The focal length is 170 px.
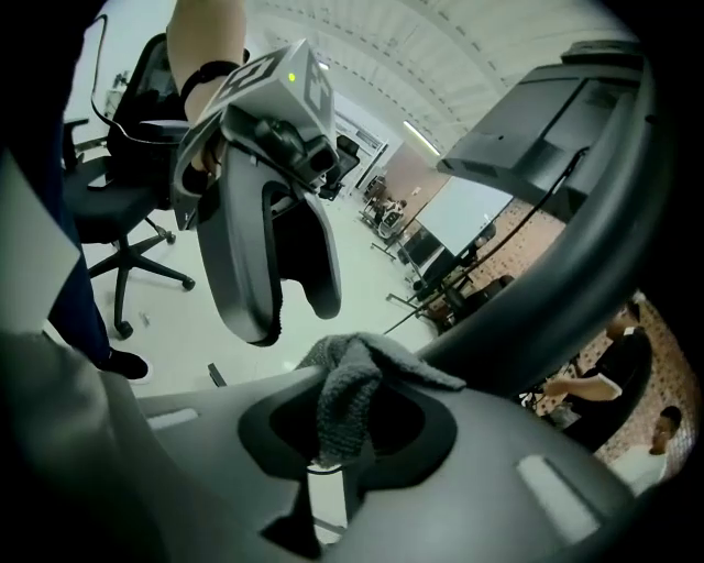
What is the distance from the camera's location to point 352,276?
189.2 centimetres

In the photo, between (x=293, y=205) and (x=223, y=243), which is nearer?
(x=223, y=243)

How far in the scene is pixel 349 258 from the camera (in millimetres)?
2133

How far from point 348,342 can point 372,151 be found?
16.661 feet

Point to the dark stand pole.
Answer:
(550, 276)

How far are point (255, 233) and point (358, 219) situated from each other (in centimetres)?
372.6

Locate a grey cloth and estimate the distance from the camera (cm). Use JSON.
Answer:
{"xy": [354, 379], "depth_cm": 7.7}

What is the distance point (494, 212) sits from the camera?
52.38 inches

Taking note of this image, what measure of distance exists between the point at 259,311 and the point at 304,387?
1.71 inches

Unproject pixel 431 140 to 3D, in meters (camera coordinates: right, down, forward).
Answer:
(1.944, -3.463, 3.112)

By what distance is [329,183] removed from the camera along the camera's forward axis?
2.006 meters

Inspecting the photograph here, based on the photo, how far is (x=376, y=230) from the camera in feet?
11.952

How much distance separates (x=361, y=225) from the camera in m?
3.313

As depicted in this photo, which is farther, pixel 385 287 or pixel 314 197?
pixel 385 287

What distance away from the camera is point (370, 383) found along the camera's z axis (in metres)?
0.078

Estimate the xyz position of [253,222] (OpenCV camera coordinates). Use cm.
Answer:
(-4.4, -2.6, 6.6)

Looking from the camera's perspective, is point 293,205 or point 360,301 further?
point 360,301

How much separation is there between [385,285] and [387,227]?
6.222 ft

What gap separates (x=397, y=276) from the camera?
2.578m
